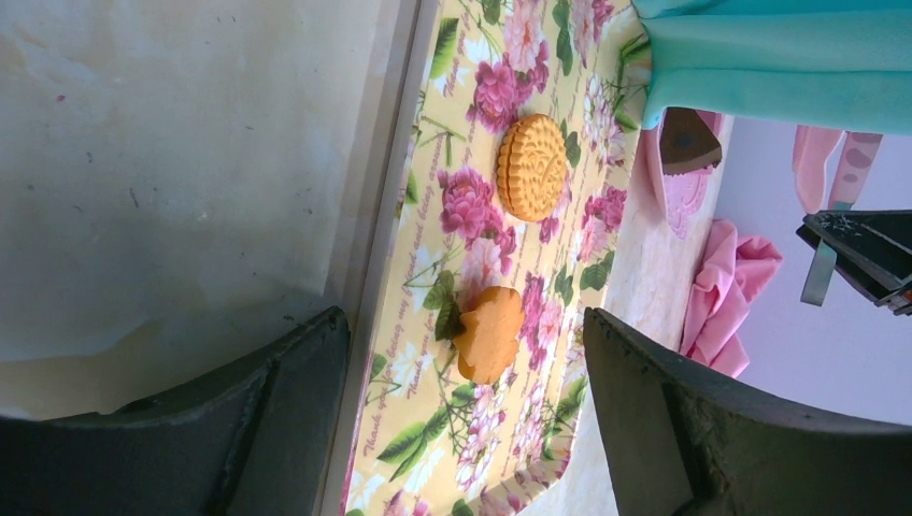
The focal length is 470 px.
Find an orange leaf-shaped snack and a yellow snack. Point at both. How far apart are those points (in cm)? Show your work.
Orange leaf-shaped snack: pixel (485, 344), depth ≈ 19.4 cm
Yellow snack: pixel (533, 151), depth ≈ 20.3 cm
Offset in the image plane ≈ 8.5 cm
Depth offset = 20.3 − 19.4 = 0.9 cm
Distance = √(offset in the image plane² + depth offset²) = √(8.5² + 0.9²) = 8.5 cm
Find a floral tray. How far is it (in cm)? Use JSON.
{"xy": [464, 445], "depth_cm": 22.5}
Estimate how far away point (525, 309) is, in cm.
24.9
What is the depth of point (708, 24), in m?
0.245
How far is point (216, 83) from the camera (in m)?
0.109
